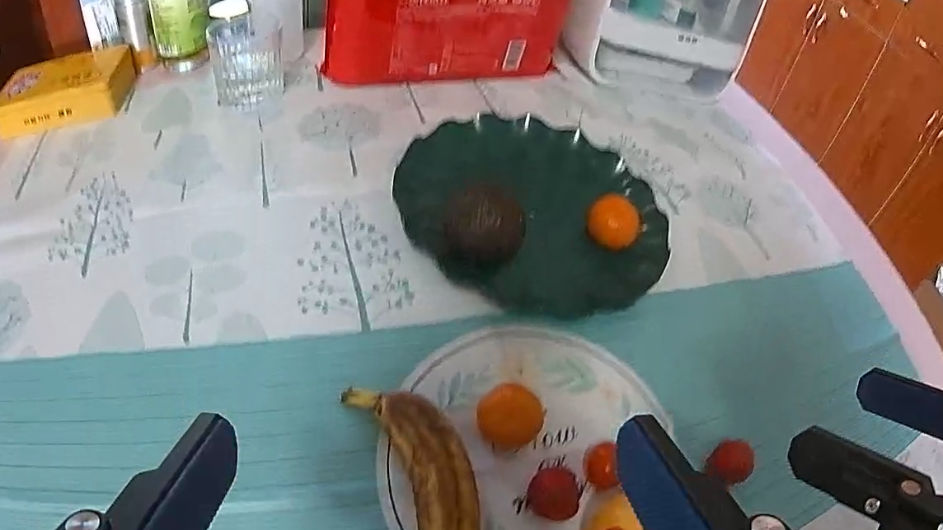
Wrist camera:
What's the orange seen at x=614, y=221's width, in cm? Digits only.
4.6
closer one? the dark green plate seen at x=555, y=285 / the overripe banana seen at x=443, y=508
overripe banana
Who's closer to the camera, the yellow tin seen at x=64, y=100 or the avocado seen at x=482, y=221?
avocado
